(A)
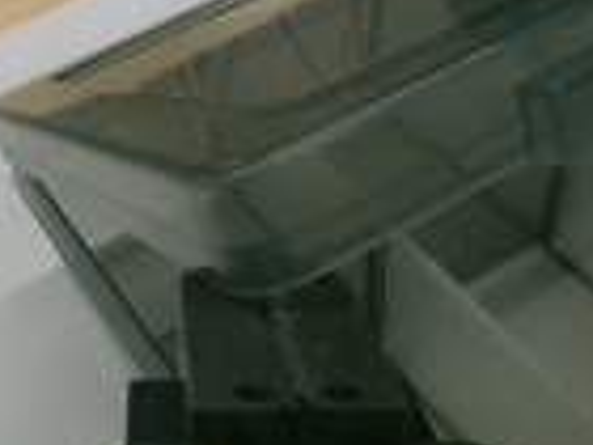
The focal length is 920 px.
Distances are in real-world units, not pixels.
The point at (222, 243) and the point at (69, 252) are 9.4 cm apart.
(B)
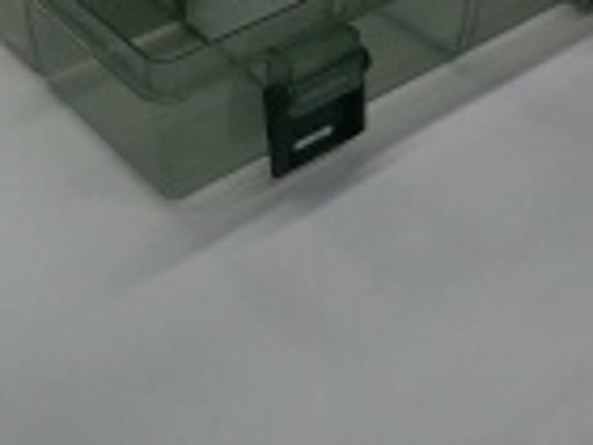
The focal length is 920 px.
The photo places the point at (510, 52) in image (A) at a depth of 10.4 cm.
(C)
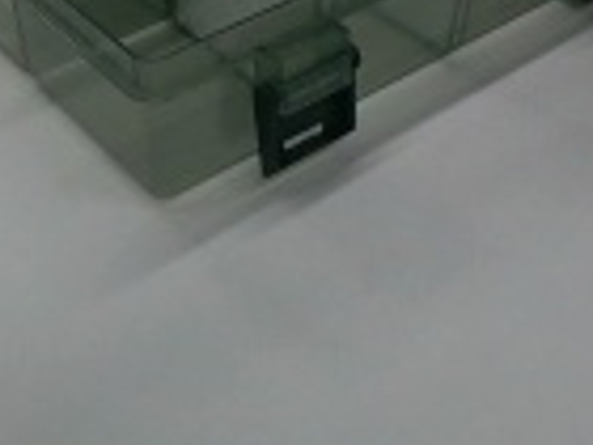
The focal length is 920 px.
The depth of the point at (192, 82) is 19.3 cm.
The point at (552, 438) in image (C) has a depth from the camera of 18.1 cm.
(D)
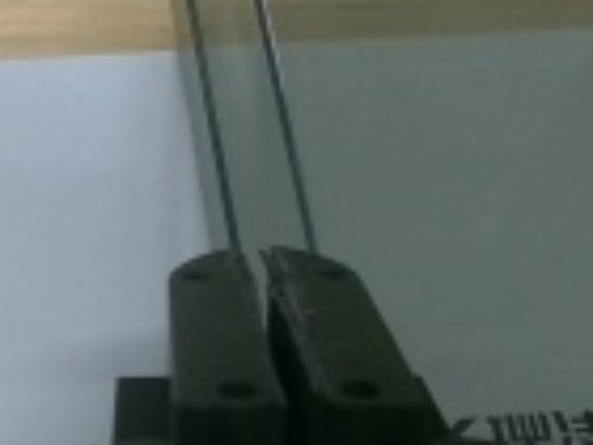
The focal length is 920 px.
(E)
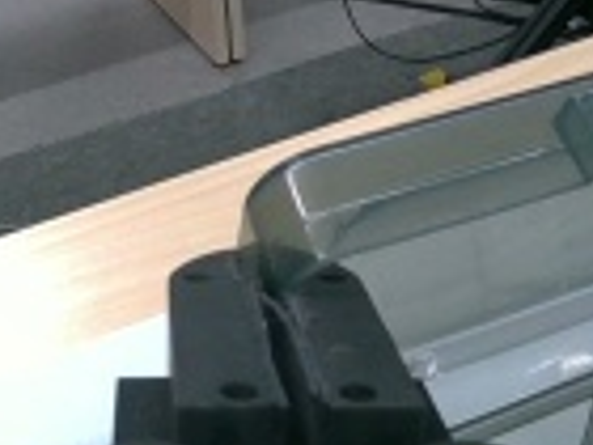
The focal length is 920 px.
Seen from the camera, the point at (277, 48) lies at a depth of 183.5 cm.
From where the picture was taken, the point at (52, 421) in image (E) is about 27.4 cm away.
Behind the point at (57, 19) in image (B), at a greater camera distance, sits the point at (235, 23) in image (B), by 3.9 cm.
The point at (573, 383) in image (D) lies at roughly 13.4 cm from the camera.
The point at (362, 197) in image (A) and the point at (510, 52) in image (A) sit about 2.3 cm from each other.
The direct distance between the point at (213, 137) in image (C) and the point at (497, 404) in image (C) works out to 8.5 cm.
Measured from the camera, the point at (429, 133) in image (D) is 14.8 cm away.
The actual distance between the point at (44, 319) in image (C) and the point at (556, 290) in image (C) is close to 11.1 cm.
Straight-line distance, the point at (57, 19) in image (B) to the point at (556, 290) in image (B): 12.7 cm.
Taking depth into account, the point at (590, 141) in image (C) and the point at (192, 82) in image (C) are 10.8 cm apart.
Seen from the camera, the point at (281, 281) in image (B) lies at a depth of 20.6 cm.
